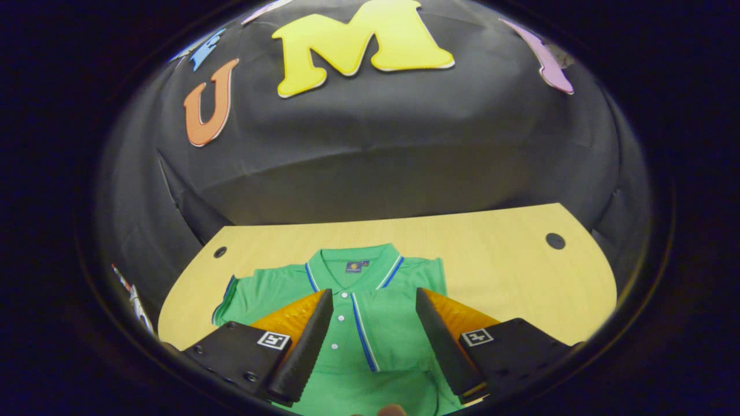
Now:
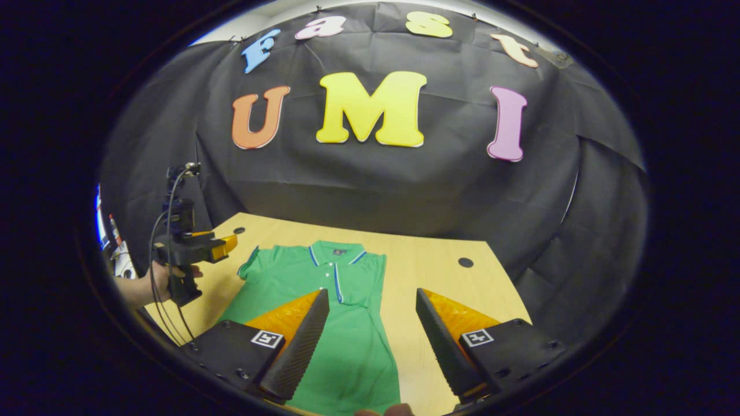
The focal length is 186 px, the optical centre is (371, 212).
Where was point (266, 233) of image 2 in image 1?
[250, 250]
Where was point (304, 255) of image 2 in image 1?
[300, 282]
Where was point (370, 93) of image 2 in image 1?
[345, 22]
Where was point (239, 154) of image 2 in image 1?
[198, 154]
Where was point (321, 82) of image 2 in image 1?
[274, 35]
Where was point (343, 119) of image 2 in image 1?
[312, 57]
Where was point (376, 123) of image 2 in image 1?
[366, 48]
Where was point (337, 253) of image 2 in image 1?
[354, 269]
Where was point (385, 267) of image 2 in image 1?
[445, 282]
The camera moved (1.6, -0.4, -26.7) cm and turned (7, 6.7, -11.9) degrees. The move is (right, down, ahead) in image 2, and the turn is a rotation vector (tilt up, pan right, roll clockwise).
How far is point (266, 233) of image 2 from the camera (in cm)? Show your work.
Same point in image 1: (250, 250)
Lens distortion: too large to triangulate
Depth ~ 61.9 cm
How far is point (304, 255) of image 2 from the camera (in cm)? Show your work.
Same point in image 1: (300, 282)
Lens distortion: too large to triangulate
Depth ~ 52.1 cm
